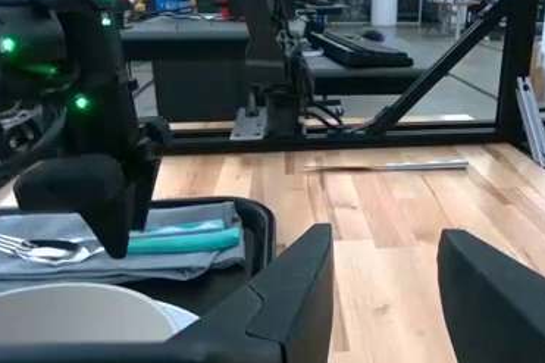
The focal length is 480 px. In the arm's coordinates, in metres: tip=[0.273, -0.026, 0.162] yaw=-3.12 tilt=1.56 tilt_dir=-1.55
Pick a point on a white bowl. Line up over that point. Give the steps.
White bowl: at (69, 312)
Going straight down, the gripper lands: below the picture
Gap right in the picture ≈ -0.171 m
Gap up in the picture ≈ 0.134 m
Picture right, in the arm's axes = (cos(yaw), sin(yaw)) = (cos(-3.12), sin(-3.12)) = (-1.000, -0.022)
Picture up, in the arm's axes = (-sin(yaw), cos(yaw)) = (0.022, -1.000)
Move = gap right · picture right + gap up · picture up = -0.171 · (-1.000, -0.022) + 0.134 · (0.022, -1.000) = (0.174, -0.130) m
Target = tip + move = (0.273, -0.026) + (0.174, -0.130) = (0.447, -0.156) m
Length of the move = √(0.174² + (-0.130)²) = 0.217 m
Lined up before the move (within 0.02 m)? 0.217 ≥ 0.02, so no
